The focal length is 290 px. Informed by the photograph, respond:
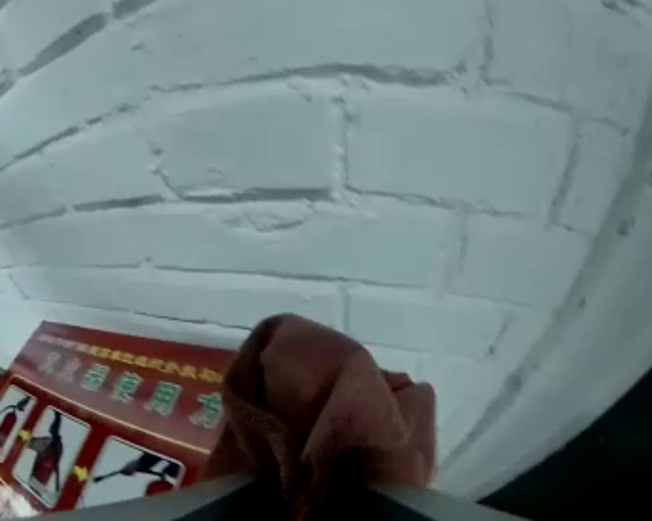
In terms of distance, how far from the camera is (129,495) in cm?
9.4

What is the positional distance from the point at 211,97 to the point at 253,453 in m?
0.170

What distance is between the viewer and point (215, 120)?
0.149m

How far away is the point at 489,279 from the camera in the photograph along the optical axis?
0.170 meters

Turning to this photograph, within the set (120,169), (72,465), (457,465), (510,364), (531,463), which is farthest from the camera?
(457,465)

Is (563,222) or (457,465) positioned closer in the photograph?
(563,222)

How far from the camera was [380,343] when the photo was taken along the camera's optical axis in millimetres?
219

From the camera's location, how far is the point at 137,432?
12.2 centimetres

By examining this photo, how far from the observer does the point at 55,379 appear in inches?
6.09

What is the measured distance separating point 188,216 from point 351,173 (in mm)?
112

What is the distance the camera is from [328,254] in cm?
18.5

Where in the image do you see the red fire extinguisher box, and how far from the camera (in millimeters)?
(95,421), 127 millimeters

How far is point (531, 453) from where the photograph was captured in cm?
23.2

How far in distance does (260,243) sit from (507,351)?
7.92 inches

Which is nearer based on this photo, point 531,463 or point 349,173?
point 349,173

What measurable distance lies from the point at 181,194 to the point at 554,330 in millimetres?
273

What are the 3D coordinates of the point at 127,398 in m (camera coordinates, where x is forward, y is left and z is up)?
(0.140, 0.125, -0.080)

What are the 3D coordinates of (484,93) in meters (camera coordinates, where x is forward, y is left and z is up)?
(0.120, -0.070, 0.079)

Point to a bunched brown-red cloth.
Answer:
(325, 406)
